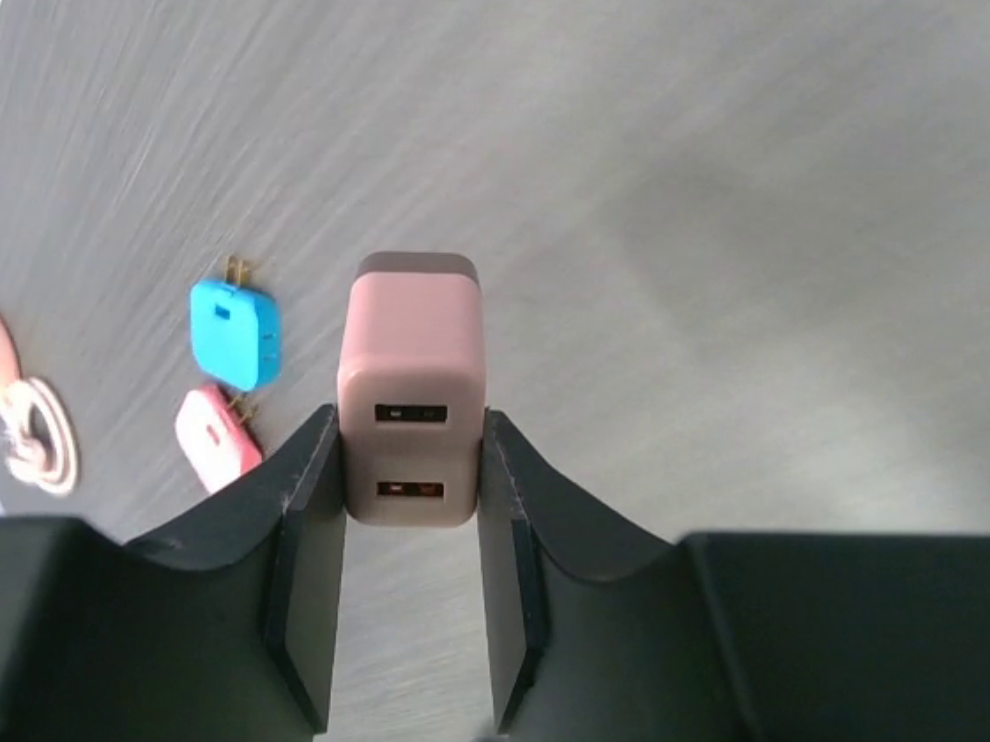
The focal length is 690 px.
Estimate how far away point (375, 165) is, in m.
0.315
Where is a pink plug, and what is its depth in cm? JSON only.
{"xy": [411, 380], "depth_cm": 11.8}
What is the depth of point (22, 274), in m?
0.611
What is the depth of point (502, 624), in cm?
8.5
